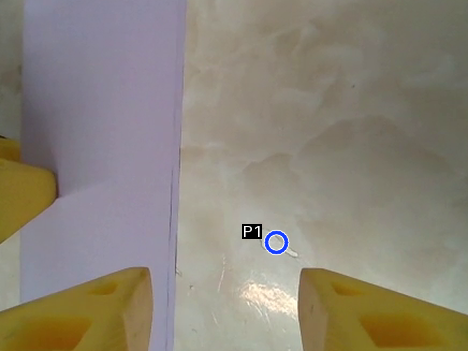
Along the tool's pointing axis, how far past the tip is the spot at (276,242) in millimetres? Approximately 44 mm.
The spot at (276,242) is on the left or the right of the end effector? Right.
